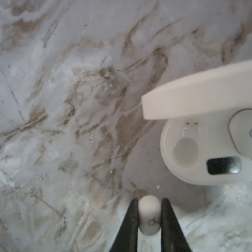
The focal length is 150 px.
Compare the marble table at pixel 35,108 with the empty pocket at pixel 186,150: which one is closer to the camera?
empty pocket

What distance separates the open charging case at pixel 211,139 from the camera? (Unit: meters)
0.064

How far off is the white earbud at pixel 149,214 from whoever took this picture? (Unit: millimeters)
86

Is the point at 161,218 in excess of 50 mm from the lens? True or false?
true

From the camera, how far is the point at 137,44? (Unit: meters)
0.089

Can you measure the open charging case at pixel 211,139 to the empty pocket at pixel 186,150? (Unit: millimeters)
13

